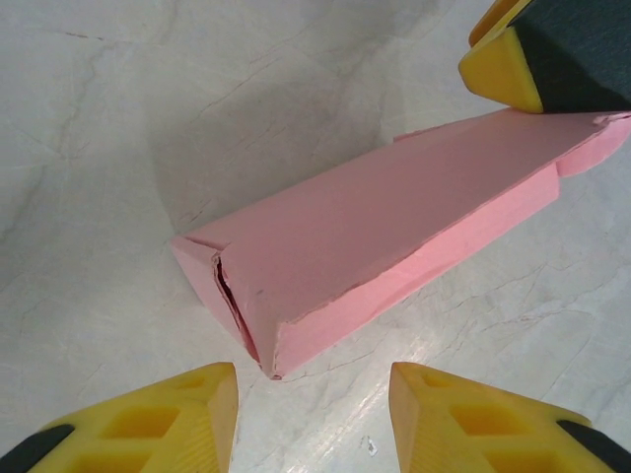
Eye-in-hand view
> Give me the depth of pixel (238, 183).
Roughly 223 millimetres
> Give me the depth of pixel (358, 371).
Roughly 230 millimetres
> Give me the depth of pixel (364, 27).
Roughly 272 millimetres
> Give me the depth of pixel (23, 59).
Roughly 195 millimetres
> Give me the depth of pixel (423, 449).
Roughly 69 millimetres
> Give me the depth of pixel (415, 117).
Roughly 274 millimetres
